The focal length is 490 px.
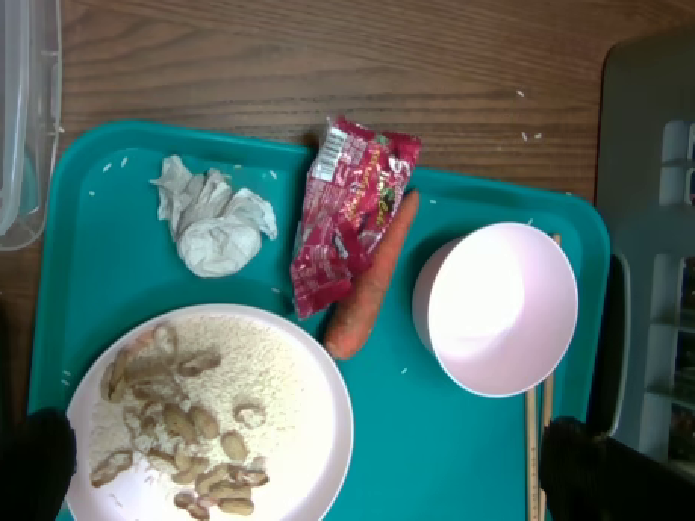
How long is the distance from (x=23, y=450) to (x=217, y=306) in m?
0.23

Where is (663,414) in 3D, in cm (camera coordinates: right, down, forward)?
(23.7, 11.6, 38.5)

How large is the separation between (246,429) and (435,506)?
0.568ft

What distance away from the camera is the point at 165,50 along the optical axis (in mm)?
305

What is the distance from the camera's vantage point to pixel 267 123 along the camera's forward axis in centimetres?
33.1

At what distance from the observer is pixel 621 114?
1.336 feet

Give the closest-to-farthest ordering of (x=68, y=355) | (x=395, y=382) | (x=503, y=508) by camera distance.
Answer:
(x=68, y=355) < (x=395, y=382) < (x=503, y=508)

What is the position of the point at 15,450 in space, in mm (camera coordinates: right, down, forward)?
(-52, 30, 73)

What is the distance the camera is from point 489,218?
391 millimetres

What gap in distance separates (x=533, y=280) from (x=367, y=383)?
14.6 cm

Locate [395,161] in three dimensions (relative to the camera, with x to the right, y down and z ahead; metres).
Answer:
(0.031, -0.064, 0.322)

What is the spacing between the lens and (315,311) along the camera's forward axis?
12.45 inches

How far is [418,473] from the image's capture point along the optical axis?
1.260ft

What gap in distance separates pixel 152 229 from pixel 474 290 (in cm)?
23.9

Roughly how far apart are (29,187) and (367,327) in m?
0.21

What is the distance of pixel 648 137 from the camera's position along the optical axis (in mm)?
386

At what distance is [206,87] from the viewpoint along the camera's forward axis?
316mm

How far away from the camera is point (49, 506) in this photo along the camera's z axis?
0.08m

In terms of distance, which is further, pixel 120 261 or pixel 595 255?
pixel 595 255

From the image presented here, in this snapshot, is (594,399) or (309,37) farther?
(594,399)

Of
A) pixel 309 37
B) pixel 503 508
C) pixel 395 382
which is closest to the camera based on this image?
pixel 309 37

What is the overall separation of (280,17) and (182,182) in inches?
5.23
